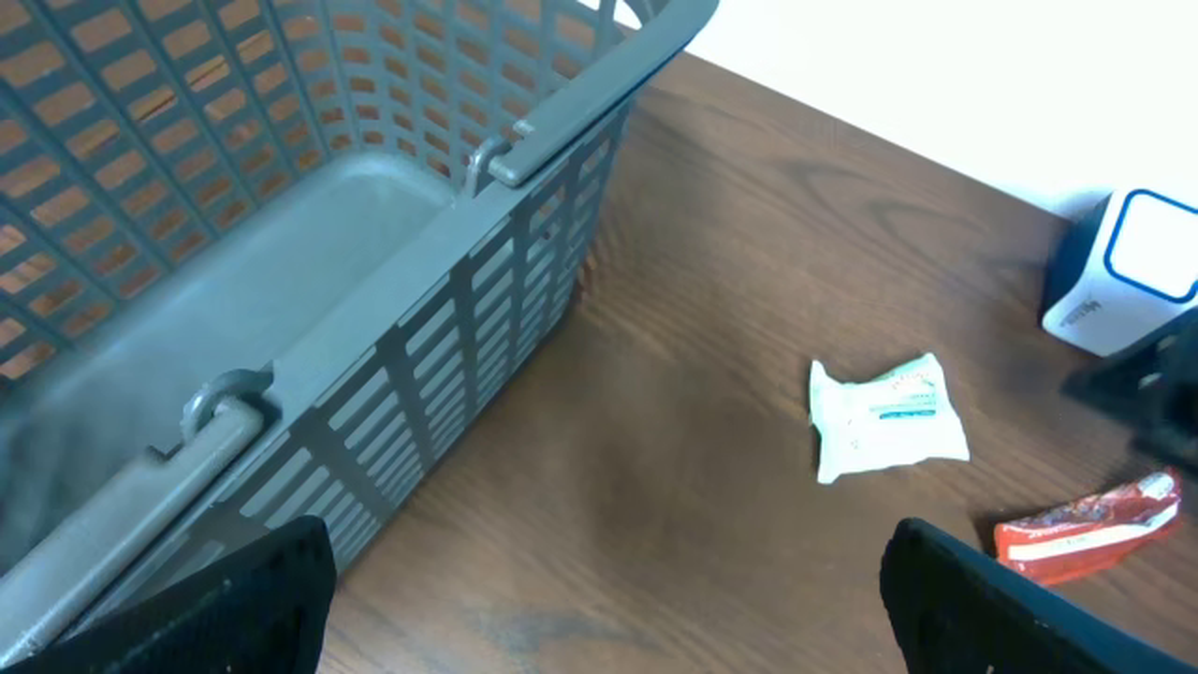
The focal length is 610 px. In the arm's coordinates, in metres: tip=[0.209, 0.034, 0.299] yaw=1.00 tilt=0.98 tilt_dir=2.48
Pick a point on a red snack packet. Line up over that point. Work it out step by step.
Red snack packet: pixel (1071, 542)
Spot straight below the gripper: (535, 646)
Error right in the image: about 0.350 m
Error up in the image: about 0.062 m
Image right, in the arm's axes = (cos(yaw), sin(yaw)) = (cos(1.00), sin(1.00)) = (0.540, 0.841)
Image up, in the arm's axes = (-sin(yaw), cos(yaw)) = (-0.841, 0.540)
Move = error right * image right + error up * image up = 0.350 * (0.540, 0.841) + 0.062 * (-0.841, 0.540) = (0.137, 0.328) m
Target = tip + move = (0.209, 0.034) + (0.137, 0.328) = (0.346, 0.362) m
Length of the move = sqrt(0.137^2 + 0.328^2) = 0.355 m
Lined up already (within 0.02 m)? 0.355 >= 0.02, so no
